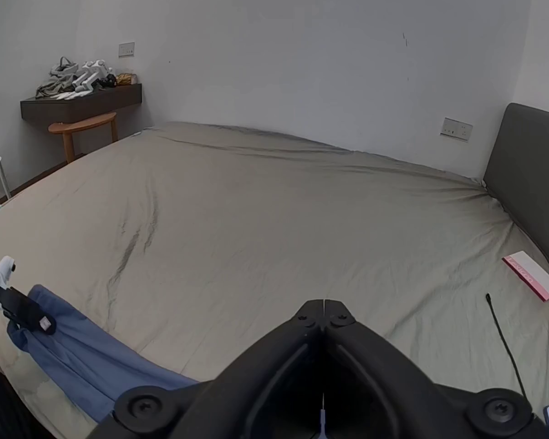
**Question:** camera to the surface at 214,281 distance pls
(in m)
**Answer:** around 0.530 metres

**Question:** How far from the camera would you say the surface at 151,103 is? (in m)
**Answer:** around 1.563 metres

**Question:** Looking at this photo, is the surface at 288,310 or the surface at 307,34 farther from where the picture was taken?
**Answer:** the surface at 307,34

**Question:** what depth is the surface at 276,166 at
(in m)
**Answer:** around 1.050 metres

